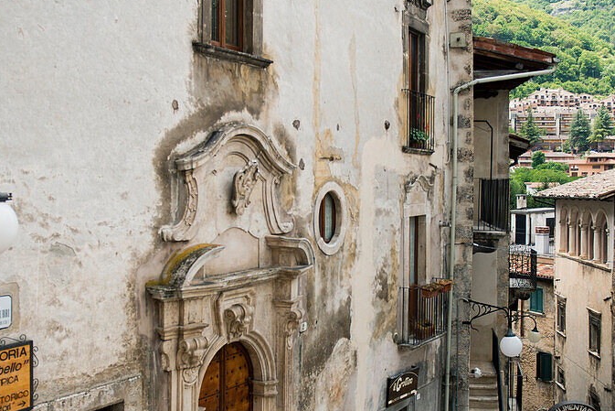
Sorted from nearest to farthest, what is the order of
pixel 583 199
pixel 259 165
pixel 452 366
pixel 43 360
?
pixel 43 360 < pixel 259 165 < pixel 452 366 < pixel 583 199

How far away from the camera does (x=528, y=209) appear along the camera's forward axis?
55931 millimetres

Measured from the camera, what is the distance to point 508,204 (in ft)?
70.0

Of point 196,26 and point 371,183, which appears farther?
point 371,183

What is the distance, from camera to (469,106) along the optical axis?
16993 mm

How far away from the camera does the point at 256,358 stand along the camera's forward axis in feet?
31.7

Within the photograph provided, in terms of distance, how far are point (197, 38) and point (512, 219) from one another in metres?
50.6

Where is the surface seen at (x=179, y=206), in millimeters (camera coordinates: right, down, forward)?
(-1371, 11, 8286)

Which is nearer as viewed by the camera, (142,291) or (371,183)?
(142,291)

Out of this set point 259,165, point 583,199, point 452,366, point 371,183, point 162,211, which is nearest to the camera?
point 162,211

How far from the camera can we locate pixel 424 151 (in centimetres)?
1472

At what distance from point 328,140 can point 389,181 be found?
245 cm

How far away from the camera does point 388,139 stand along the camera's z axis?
13.4 m

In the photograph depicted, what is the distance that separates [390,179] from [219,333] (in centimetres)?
566

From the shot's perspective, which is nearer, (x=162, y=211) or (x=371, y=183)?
(x=162, y=211)

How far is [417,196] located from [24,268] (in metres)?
9.19

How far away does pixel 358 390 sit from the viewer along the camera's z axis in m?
12.2

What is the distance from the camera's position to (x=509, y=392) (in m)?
24.2

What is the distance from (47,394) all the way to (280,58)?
523 cm

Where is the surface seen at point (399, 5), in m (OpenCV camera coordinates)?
(1.66, -3.58, 13.88)

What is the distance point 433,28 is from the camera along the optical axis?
15.6 meters

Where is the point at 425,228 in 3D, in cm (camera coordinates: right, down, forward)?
(230, 45, 1499)

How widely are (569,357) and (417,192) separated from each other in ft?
70.6
